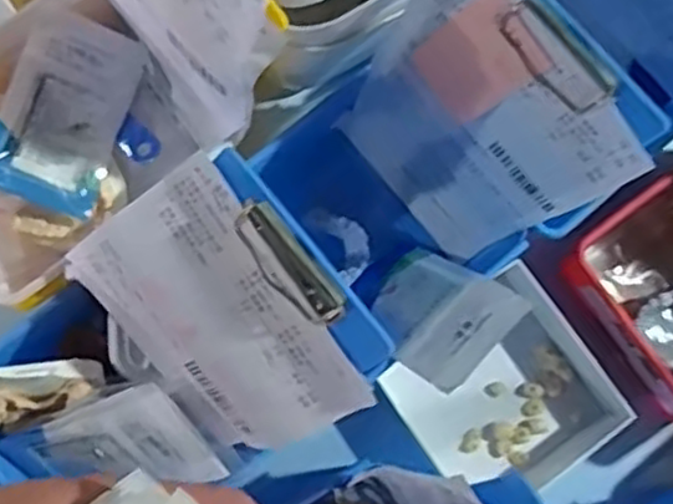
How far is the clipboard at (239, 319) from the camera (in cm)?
42.4
